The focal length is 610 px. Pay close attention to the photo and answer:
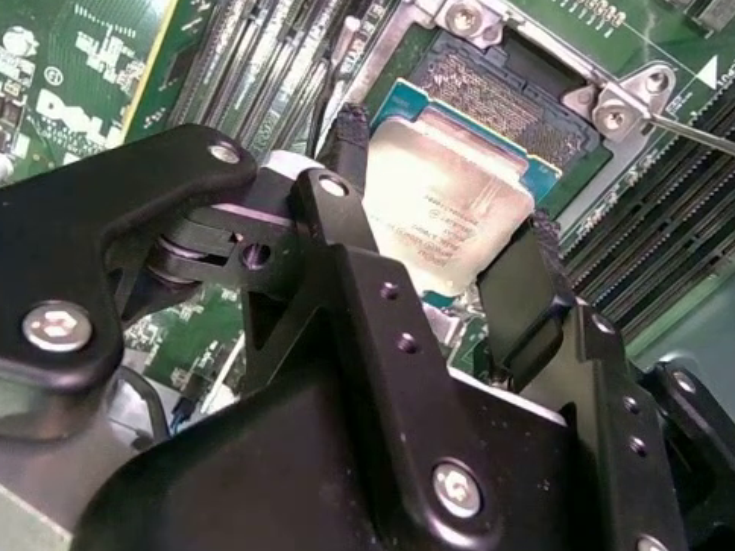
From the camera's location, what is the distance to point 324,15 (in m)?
0.148

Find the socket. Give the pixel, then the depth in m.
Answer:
(514, 93), 0.152 m

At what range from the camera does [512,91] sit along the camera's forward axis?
0.499ft

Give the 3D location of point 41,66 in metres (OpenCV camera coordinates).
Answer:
(-0.091, -0.059, 0.167)

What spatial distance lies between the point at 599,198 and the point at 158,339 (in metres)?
0.160

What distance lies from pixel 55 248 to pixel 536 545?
6.5cm

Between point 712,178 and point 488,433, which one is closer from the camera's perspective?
point 488,433

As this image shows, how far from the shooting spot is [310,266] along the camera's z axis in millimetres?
96

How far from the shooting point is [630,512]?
0.073 m

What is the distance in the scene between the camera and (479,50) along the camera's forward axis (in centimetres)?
14.7

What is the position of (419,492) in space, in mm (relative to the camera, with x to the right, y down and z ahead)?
(5, 21, 60)

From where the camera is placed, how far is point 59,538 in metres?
0.057

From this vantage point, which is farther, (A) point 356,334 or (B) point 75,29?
(B) point 75,29

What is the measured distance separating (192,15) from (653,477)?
12.7 cm

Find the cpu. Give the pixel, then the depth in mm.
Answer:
(430, 223), 148 mm

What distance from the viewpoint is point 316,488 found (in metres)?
0.063

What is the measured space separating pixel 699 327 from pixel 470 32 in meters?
0.118

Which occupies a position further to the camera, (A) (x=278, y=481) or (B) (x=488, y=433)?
(B) (x=488, y=433)

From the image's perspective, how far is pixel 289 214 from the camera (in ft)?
0.350
